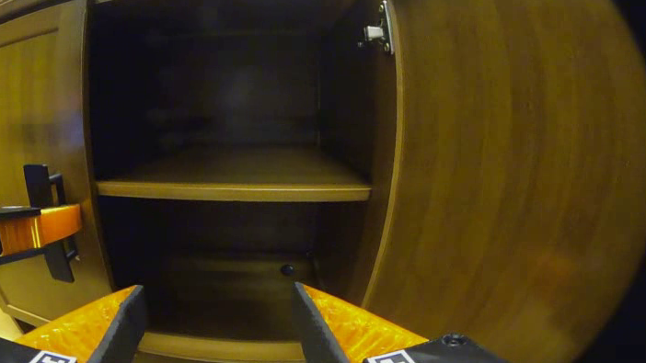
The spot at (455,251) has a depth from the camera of 16.7 centimetres.
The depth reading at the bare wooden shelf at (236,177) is 30.2 centimetres.
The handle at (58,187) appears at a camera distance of 19.8 centimetres.
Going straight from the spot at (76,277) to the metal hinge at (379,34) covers 43.2 centimetres.
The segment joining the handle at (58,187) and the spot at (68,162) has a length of 3.2 centimetres.
